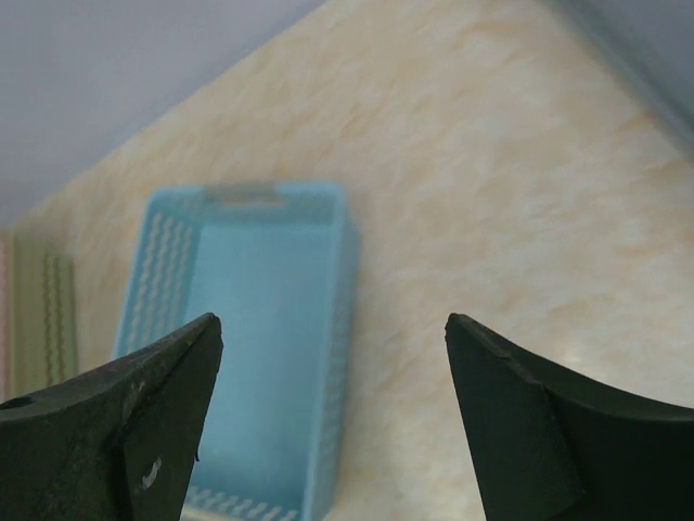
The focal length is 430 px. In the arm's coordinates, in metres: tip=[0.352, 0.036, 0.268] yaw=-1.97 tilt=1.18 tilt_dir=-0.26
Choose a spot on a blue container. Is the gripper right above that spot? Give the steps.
Blue container: pixel (261, 255)
Where the gripper would land: (431, 363)
Offset right in the picture ~ -0.174 m
Offset up in the picture ~ 0.116 m
Picture right, in the arm's axes = (cos(yaw), sin(yaw)) = (cos(-1.97), sin(-1.97)) = (-0.389, -0.921)
Picture up, in the arm's axes = (-sin(yaw), cos(yaw)) = (0.921, -0.389)
Move = offset right * picture right + offset up * picture up = -0.174 * (-0.389, -0.921) + 0.116 * (0.921, -0.389) = (0.175, 0.115) m
Target = tip + move = (0.352, 0.036) + (0.175, 0.115) = (0.527, 0.151) m
Distance to move = sqrt(0.175**2 + 0.115**2) = 0.209 m
Lined up (within 0.02 m)? 0.209 >= 0.02, so no
